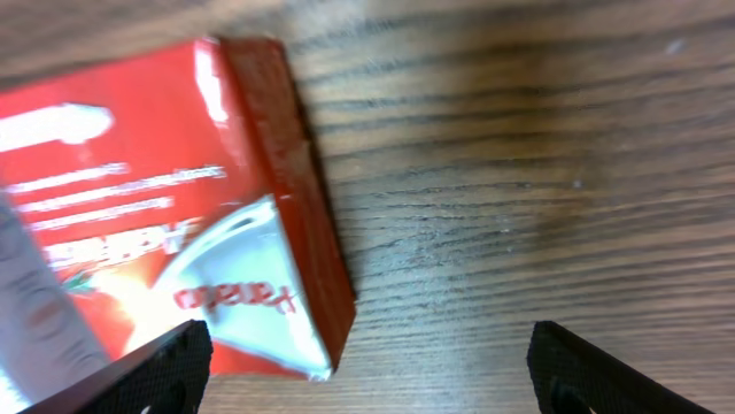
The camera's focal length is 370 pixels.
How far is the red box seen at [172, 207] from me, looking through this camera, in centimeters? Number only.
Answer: 9
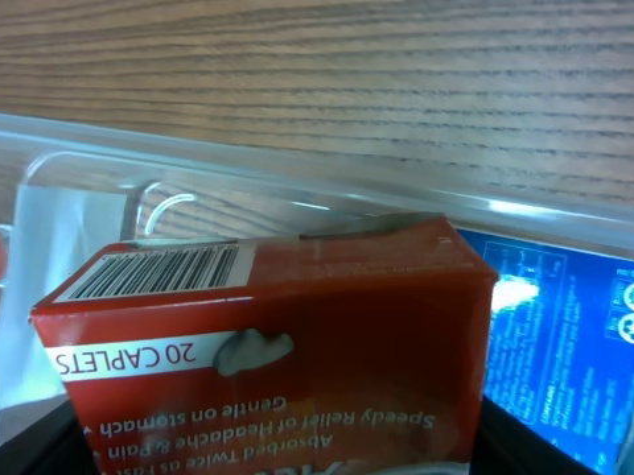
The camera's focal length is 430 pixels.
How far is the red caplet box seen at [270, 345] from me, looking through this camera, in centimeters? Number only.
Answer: 7
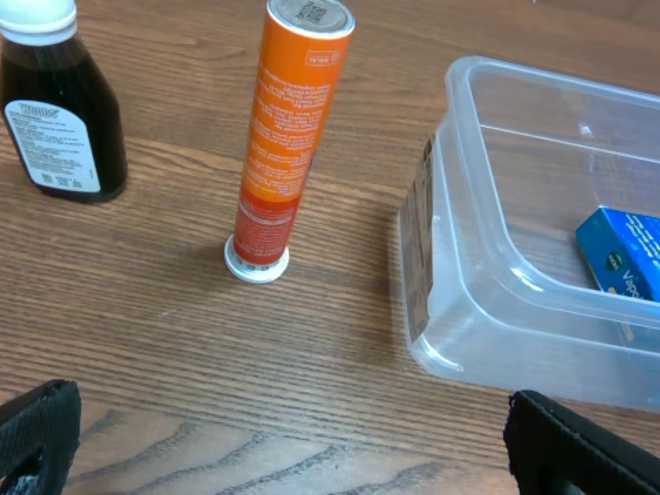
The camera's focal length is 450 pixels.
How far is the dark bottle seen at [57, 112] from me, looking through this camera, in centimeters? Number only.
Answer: 18
